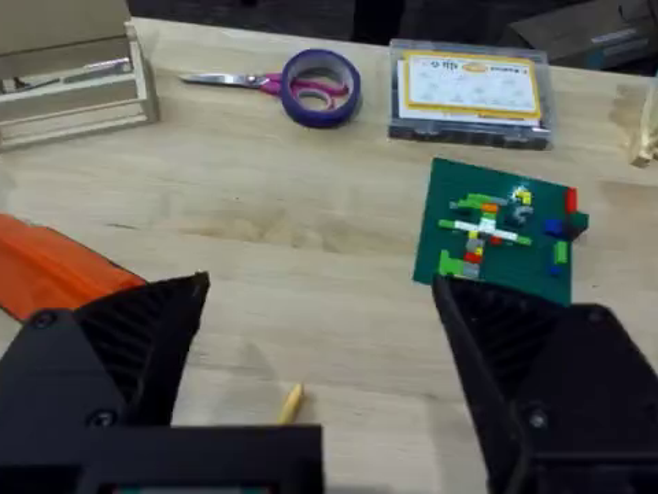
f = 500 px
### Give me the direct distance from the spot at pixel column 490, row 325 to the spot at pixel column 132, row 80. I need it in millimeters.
It comes to 546 mm.

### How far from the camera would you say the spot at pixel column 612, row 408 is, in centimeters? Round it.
Its depth is about 11 cm.

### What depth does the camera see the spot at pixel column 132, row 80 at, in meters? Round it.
About 0.57 m from the camera.

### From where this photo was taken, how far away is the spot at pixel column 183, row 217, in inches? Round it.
Its depth is about 21 in.

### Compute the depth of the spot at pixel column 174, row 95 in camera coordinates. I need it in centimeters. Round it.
61 cm.

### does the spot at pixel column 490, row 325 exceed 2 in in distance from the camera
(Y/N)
Y

